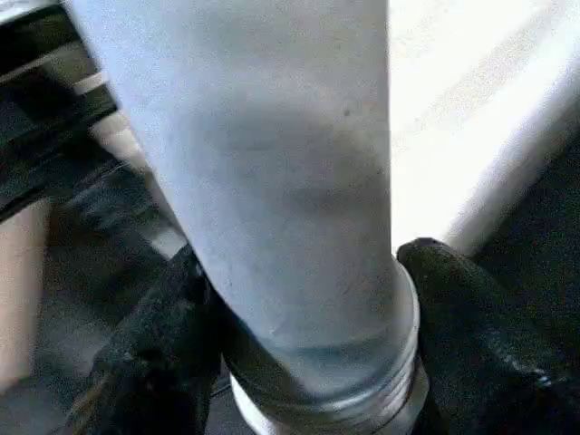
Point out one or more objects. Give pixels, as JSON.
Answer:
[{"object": "upright leg", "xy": [273, 181]}]

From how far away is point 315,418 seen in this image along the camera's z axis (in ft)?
0.27

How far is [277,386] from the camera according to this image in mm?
82

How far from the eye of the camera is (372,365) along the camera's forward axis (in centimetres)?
8.2

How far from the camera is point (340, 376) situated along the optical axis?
81mm

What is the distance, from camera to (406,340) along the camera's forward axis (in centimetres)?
8.3

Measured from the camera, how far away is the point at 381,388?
0.08 meters
